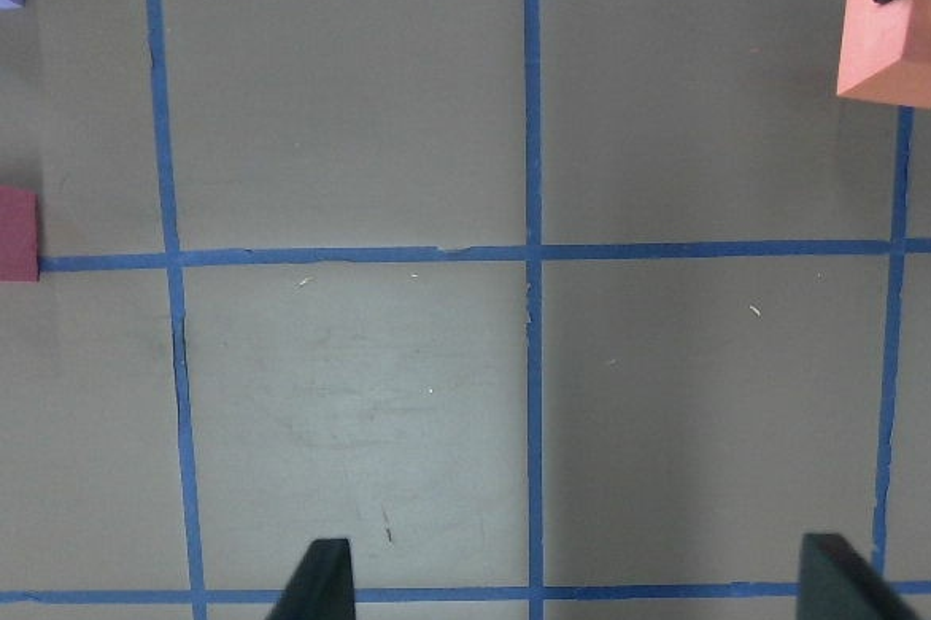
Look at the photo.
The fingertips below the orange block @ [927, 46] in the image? Yes.
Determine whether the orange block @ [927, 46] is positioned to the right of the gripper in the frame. Yes
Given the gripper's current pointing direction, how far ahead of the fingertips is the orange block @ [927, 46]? 21.7 centimeters ahead.
